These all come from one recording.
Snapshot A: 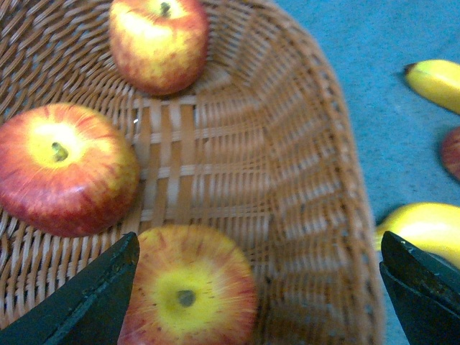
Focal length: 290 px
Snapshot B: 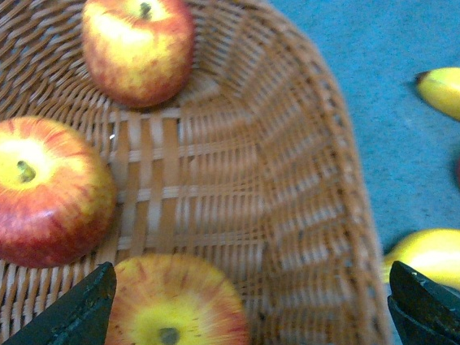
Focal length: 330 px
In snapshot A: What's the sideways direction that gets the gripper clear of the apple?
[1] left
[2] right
2
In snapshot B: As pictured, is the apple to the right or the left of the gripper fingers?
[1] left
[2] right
1
